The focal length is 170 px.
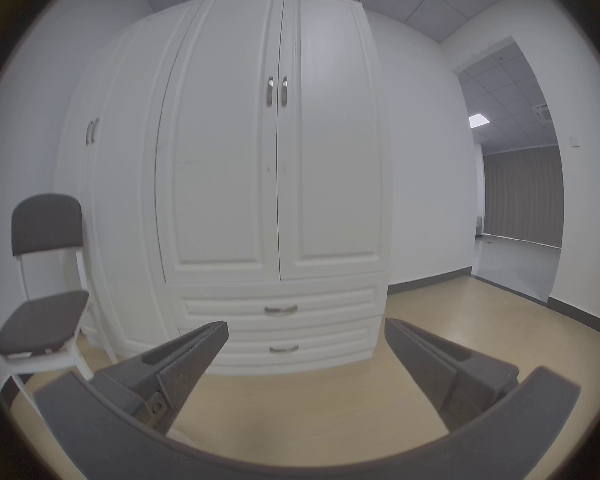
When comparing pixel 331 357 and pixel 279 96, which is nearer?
pixel 279 96

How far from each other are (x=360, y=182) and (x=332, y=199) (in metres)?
0.113

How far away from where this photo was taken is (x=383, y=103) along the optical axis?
48.0 cm

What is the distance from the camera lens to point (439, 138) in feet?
3.605

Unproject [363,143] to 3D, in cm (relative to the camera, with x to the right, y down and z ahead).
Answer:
(21.2, -31.9, 49.9)

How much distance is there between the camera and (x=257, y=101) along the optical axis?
1.418ft

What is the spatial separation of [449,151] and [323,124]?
5.005 ft

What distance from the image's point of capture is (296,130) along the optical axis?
0.466m

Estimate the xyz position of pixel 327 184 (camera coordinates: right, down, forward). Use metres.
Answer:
(0.084, -0.171, 0.508)

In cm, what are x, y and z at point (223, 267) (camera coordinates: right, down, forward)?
(-24.1, 8.8, 50.6)

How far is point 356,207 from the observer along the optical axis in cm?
53.3

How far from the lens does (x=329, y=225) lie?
0.531m

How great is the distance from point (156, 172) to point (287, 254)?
505mm

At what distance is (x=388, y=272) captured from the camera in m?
0.585

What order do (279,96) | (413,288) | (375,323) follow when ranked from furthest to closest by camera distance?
(413,288) → (375,323) → (279,96)

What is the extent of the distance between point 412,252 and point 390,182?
3.197 feet

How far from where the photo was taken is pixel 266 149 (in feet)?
1.527

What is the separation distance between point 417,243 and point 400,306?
0.528m

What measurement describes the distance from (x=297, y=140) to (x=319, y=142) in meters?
0.069

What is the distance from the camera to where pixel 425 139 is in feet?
3.549

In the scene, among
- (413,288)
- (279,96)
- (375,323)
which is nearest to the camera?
(279,96)

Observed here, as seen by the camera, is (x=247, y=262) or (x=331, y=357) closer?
(x=247, y=262)

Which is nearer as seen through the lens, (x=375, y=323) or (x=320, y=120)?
(x=320, y=120)
